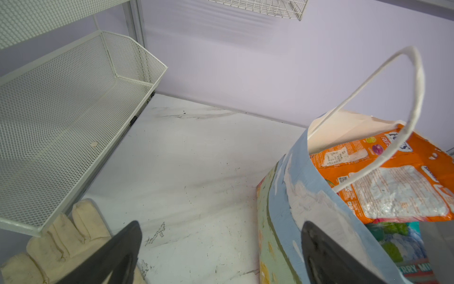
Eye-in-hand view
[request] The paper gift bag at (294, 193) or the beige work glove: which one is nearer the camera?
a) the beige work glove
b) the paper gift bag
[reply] b
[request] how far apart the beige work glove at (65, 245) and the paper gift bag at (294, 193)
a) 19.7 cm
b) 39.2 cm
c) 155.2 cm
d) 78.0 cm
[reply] b
